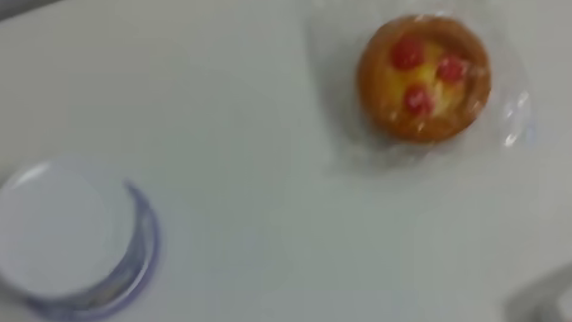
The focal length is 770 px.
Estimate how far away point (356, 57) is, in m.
0.43
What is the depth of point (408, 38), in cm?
40.8
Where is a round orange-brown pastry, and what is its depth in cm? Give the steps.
Position in the image: (425, 74)
Edge pixels: (357, 79), (490, 79)
Span in the image = 490 - 357 = 133 px
Real span: about 7.0 cm
Distance from the camera = focal length * real span / span in the image = 770 * 7.0 / 133 = 40.5 cm
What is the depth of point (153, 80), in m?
0.42
